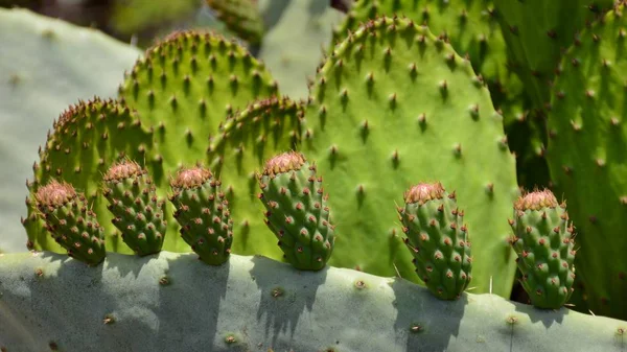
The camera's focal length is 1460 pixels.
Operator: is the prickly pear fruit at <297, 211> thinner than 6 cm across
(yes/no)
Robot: yes
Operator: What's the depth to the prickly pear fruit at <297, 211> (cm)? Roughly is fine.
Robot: ~65 cm
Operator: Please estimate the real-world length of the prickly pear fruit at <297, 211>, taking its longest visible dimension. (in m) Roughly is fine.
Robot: ~0.05 m
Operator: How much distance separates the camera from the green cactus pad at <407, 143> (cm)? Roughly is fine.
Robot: ~72 cm
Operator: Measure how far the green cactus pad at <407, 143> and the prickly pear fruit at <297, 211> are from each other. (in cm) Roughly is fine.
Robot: ~10 cm
